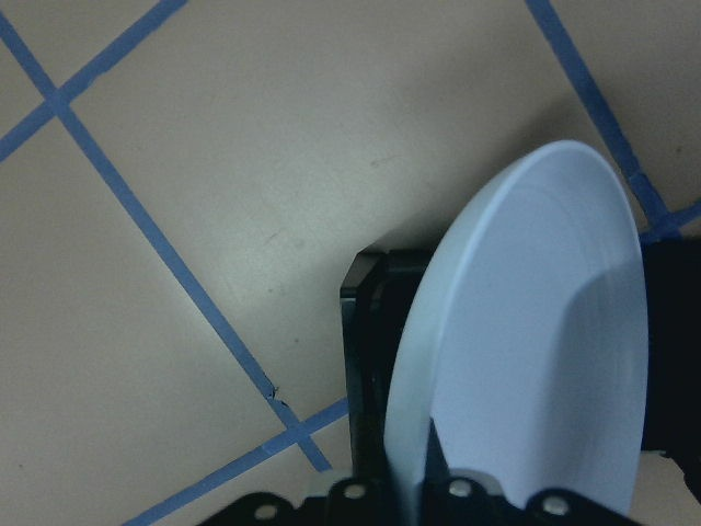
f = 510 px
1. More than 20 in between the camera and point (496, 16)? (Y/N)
N
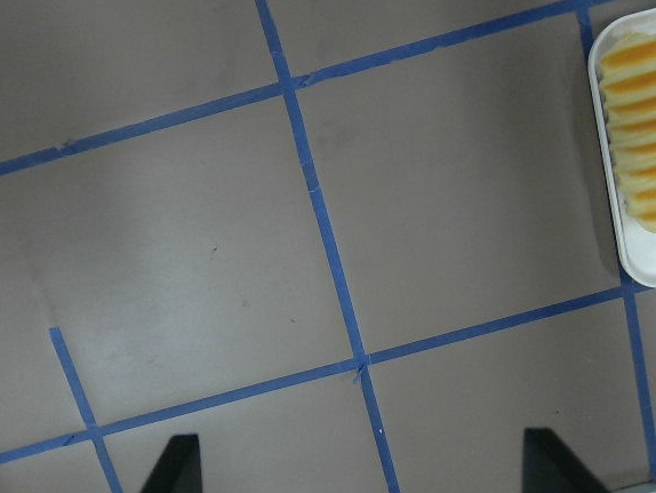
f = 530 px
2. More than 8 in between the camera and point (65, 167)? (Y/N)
Y
